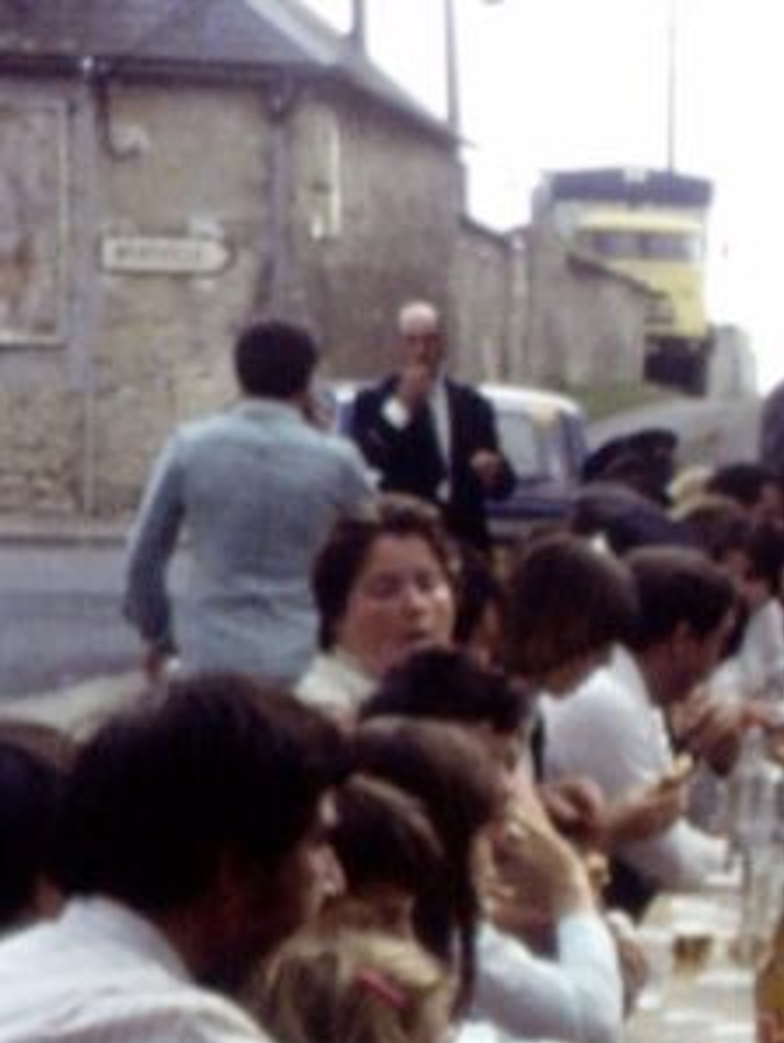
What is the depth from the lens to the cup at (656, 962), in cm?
725.6
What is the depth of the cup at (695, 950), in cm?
724.2
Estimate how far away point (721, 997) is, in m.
6.95
